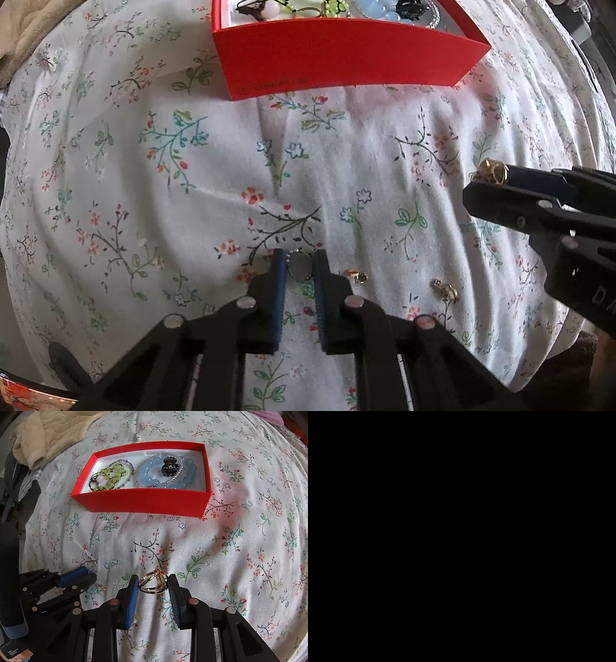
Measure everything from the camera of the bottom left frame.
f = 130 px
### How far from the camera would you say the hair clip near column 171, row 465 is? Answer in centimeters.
approximately 13.4 centimeters

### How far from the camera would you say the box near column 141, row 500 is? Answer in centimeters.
approximately 14.3 centimeters

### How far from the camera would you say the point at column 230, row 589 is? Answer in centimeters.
approximately 12.4 centimeters

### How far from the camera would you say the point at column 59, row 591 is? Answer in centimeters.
approximately 17.1 centimeters

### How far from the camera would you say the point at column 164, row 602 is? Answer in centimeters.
approximately 13.8 centimeters

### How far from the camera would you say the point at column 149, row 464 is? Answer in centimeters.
approximately 14.8 centimeters

